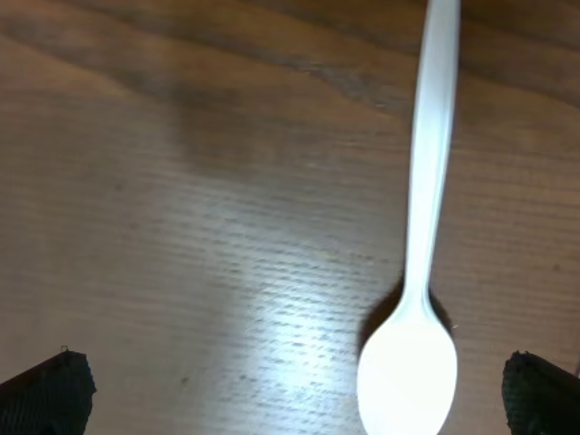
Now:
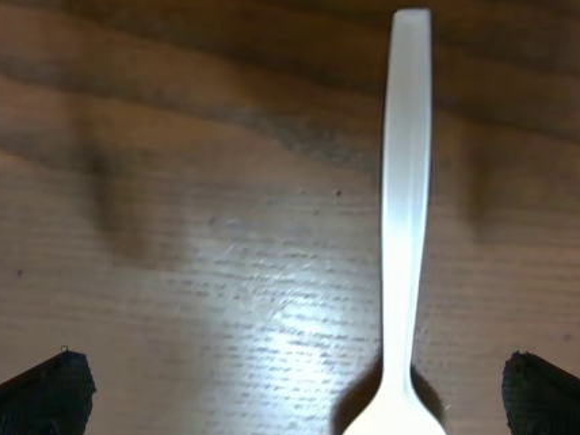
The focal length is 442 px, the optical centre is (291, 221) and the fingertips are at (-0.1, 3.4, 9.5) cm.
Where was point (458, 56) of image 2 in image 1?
[476, 28]
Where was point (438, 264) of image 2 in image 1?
[453, 198]
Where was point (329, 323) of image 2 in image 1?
[361, 244]
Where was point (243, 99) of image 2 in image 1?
[312, 53]
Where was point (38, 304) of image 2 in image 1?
[129, 215]
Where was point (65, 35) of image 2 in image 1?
out of view
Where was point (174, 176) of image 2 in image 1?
[250, 113]
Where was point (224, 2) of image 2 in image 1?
out of view
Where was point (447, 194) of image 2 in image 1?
[463, 139]
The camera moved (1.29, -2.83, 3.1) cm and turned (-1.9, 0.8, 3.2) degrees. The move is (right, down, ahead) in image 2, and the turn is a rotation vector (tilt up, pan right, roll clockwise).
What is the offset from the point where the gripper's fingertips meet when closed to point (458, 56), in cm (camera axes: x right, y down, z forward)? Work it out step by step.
Match in image 1: (476, 28)
Lens distortion: small
With the camera's turn undone = (476, 28) rotated by (1.9, -0.8, -3.2) degrees = (460, 1)
Shift in y = 1 - 56 = -55 px
Pixels from centre = 1 - 221 = -220 px
Depth = (focal length × move down - pixels from centre × move ahead) / shift = (442 × (-2.83) - (-220) × 3.1) / (-55) = (-1250.86 - (-682)) / (-55) = -568.86 / (-55) = 10.3 cm
Right of the camera = (x - centre x) × depth / focal length = (458 - 291) × 10.3 / 442 = 3.9 cm
Down from the camera = (y - centre y) × depth / focal length = (56 - 221) × 10.3 / 442 = -3.8 cm
Offset = (right, down, depth) - fingertips = (3.9, -3.8, 10.3) - (-0.1, 3.4, 9.5) = (4.0, -7.2, 0.8) cm
Would the fingertips close on that exact spot? no
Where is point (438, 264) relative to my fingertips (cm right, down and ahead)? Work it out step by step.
Match in image 1: (453, 198)
Lens distortion: small
With the camera's turn undone = (453, 198) rotated by (1.9, -0.8, -3.2) degrees = (445, 175)
Shift in y = 175 - 264 = -89 px
Pixels from centre = 175 - 221 = -46 px
Depth = (focal length × move down - pixels from centre × move ahead) / shift = (442 × (-2.83) - (-46) × 3.1) / (-89) = (-1250.86 - (-142.6)) / (-89) = -1108.26 / (-89) = 12.5 cm
Right of the camera = (x - centre x) × depth / focal length = (438 - 291) × 12.5 / 442 = 4.2 cm
Down from the camera = (y - centre y) × depth / focal length = (264 - 221) × 12.5 / 442 = 1.2 cm
Offset = (right, down, depth) - fingertips = (4.2, 1.2, 12.5) - (-0.1, 3.4, 9.5) = (4.3, -2.2, 3.0) cm
Would the fingertips close on that exact spot? no
